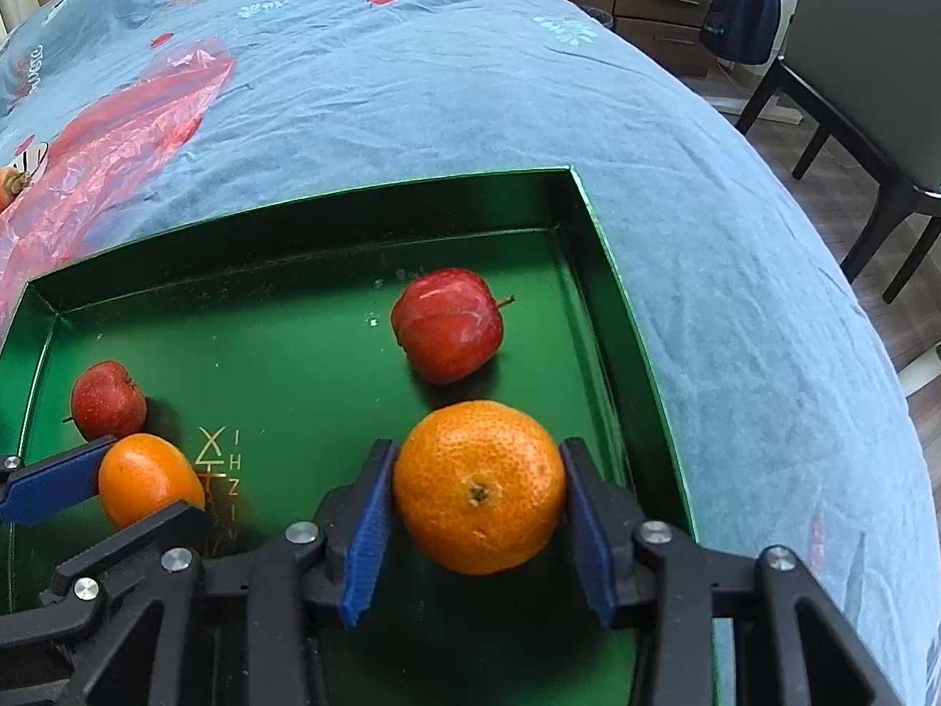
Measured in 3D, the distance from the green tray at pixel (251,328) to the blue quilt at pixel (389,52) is twenty-five centimetres.
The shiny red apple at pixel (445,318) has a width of three centimetres.
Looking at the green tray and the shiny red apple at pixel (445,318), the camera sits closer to the shiny red apple.
